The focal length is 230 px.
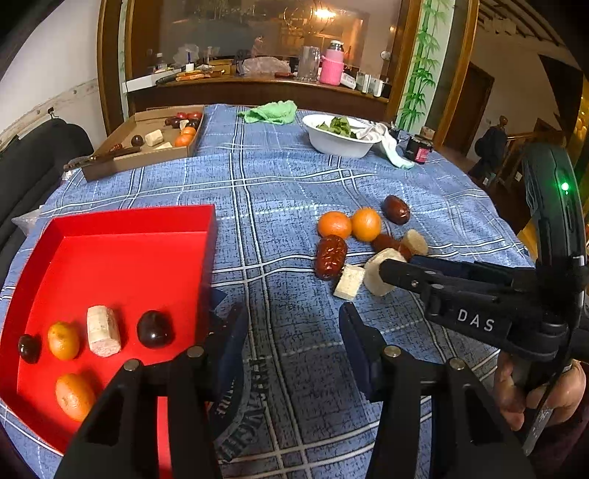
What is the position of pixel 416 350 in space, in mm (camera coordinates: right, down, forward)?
(104, 88, 159)

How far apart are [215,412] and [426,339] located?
0.18 m

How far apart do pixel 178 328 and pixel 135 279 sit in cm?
6.9

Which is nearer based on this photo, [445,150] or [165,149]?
[165,149]

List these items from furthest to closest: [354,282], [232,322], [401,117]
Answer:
[401,117] → [354,282] → [232,322]

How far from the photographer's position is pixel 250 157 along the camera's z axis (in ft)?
1.04

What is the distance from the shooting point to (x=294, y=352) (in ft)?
0.50

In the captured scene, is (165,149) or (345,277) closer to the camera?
(345,277)

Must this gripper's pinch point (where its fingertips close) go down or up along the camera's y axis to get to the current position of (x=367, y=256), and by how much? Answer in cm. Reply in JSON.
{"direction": "up", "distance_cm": 2.7}

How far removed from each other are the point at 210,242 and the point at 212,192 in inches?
4.43

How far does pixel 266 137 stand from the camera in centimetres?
41.7

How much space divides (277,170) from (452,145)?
15.720ft

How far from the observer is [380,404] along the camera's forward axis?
125 mm

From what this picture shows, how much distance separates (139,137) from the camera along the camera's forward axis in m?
0.34

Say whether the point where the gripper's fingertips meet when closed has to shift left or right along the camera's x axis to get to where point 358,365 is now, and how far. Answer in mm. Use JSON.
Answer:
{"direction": "right", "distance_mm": 25}

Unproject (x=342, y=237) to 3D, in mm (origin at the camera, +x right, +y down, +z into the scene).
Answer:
(49, -11, 222)

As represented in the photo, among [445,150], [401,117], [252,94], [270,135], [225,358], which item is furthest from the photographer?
[445,150]

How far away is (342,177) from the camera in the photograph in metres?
0.32

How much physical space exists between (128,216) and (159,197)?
0.07 meters

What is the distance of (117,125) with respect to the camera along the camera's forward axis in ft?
2.95

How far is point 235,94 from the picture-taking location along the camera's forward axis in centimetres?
69.8

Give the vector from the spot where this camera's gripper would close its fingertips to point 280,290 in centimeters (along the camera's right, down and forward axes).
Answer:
(-1.1, 0.1, 5.5)

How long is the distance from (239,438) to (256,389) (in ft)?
0.13

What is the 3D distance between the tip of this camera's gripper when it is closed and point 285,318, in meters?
0.04

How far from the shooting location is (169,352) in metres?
0.14

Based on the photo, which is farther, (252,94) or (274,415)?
(252,94)

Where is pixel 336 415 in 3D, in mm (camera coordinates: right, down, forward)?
(29, 112, 121)
